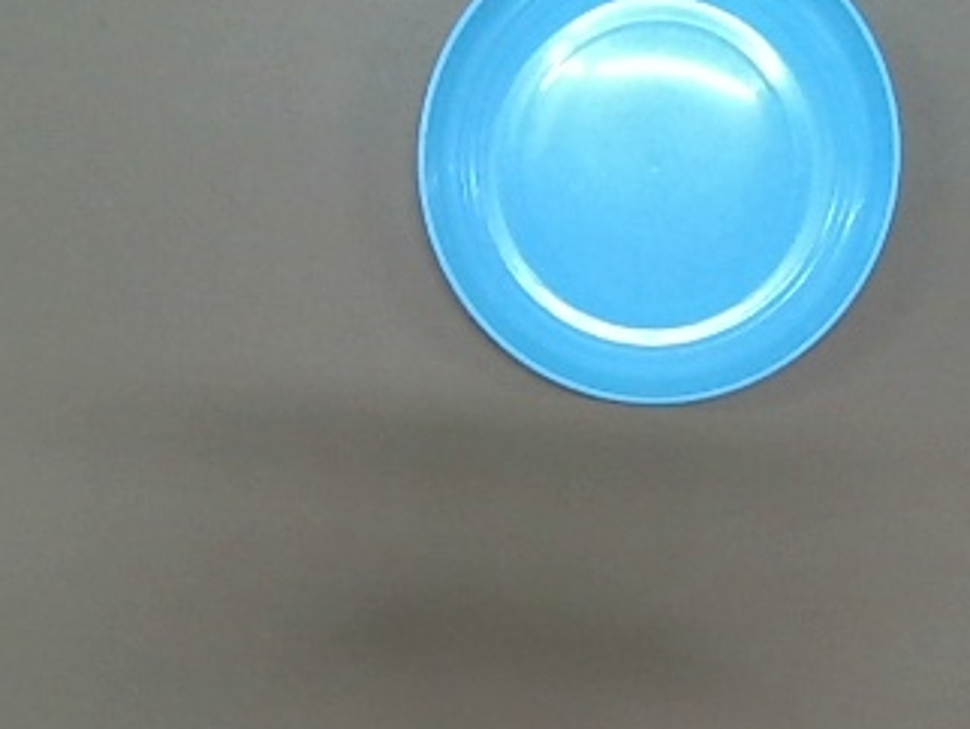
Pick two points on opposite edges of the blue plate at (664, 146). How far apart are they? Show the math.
True size ≈ 19.7 cm
Edge pixels: (420, 156), (899, 156)
Size in the image = 899 - 420 = 479 px
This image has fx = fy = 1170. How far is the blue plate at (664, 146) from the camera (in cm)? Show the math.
Depth = focal length × true size / size in the image = 1170 × 19.7 / 479 = 48.1 cm
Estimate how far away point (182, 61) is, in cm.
49.0
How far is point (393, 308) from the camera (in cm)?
51.5
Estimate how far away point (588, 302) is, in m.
0.51
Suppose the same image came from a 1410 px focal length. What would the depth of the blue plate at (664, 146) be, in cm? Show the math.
Depth = focal length × true size / size in the image = 1410 × 19.7 / 479 = 58.0 cm
